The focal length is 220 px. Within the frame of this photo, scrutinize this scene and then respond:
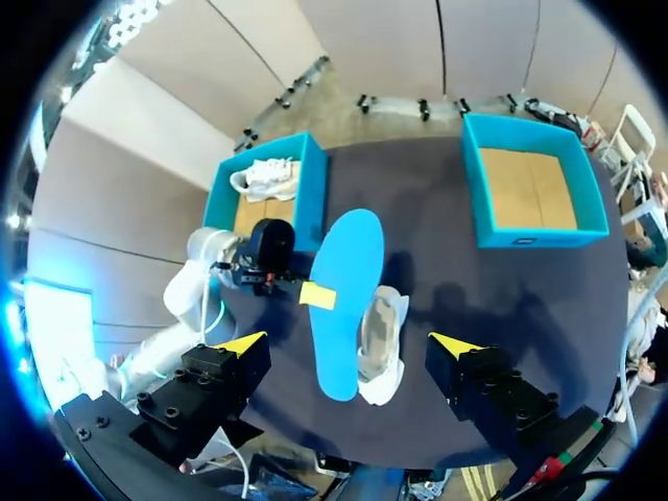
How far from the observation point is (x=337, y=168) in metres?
0.627

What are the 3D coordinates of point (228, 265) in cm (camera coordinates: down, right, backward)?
(1.3, -17.8, -29.0)

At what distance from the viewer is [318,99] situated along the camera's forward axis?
178.1 cm

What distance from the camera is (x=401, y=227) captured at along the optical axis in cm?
53.9

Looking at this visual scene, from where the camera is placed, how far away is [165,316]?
1.316m

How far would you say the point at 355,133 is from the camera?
155.1 centimetres

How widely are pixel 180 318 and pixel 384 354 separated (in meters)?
0.406

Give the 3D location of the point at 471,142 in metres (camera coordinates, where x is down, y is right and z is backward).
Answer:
(-0.260, 0.279, -0.395)

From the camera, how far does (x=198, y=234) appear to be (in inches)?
15.31

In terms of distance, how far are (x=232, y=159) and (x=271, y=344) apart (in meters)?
0.610

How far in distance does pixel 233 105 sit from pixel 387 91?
4.814 ft

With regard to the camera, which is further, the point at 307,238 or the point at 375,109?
the point at 375,109

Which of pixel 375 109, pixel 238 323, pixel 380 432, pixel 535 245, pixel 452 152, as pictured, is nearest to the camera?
pixel 535 245

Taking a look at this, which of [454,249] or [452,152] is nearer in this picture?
[454,249]

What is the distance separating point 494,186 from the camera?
46.8 centimetres

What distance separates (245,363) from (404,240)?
1.626ft

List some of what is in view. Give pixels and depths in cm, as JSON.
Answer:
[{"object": "insole", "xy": [344, 303], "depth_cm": 24.7}, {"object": "shoe", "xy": [384, 350], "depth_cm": 41.7}]

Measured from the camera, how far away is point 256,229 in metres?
0.290
